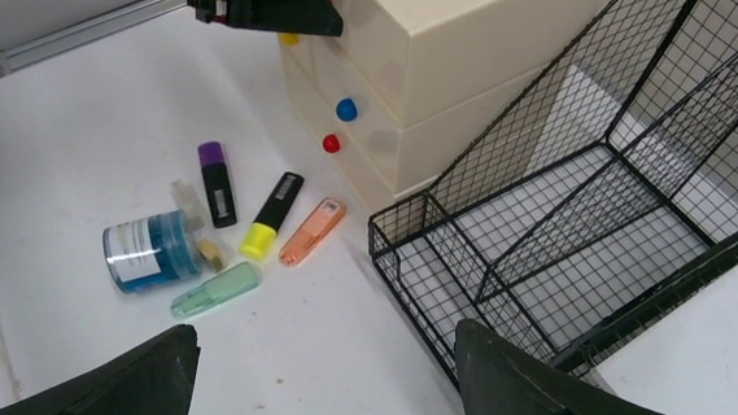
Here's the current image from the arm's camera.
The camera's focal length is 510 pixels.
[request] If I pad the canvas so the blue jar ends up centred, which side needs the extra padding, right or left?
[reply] left
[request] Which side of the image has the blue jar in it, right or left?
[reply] left
